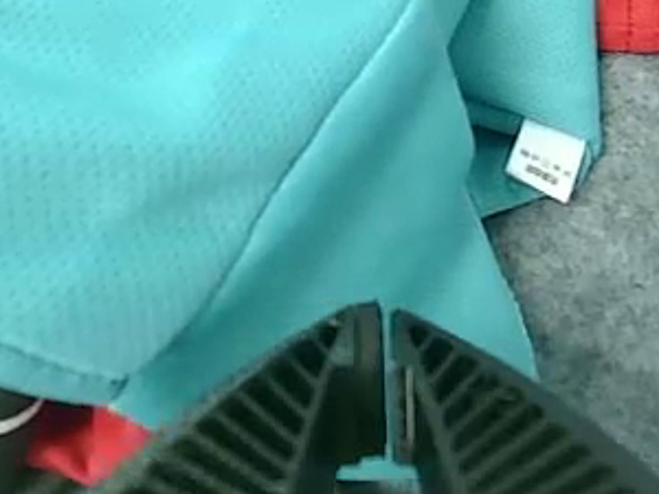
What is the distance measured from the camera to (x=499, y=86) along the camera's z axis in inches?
7.57

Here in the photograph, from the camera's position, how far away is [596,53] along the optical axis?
21.0cm

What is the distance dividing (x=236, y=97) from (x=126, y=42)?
14 mm

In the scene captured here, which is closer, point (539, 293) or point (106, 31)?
point (106, 31)

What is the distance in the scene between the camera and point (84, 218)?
11.3cm

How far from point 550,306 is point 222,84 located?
0.097 m

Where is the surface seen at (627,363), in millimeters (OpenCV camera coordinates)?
(58, 23, 190)

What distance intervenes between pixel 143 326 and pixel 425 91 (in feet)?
0.172

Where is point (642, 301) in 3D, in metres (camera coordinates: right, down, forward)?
(0.062, 0.011, 0.194)

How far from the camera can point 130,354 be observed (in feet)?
0.386

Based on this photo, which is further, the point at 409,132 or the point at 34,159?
the point at 409,132

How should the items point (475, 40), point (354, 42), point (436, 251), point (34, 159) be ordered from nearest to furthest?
point (34, 159)
point (354, 42)
point (436, 251)
point (475, 40)

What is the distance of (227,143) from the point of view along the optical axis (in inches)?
4.75

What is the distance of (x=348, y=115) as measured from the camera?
0.427ft

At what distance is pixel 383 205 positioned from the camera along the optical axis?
0.470 feet

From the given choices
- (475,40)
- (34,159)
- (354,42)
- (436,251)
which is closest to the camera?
(34,159)

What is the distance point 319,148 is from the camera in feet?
0.419

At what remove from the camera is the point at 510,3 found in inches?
7.54

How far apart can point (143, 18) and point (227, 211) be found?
0.026m

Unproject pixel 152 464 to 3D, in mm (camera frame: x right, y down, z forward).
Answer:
(-17, 20, 99)

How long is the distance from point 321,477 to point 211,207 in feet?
0.111

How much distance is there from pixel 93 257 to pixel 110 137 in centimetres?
1.4

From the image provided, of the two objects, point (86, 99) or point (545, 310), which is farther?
point (545, 310)
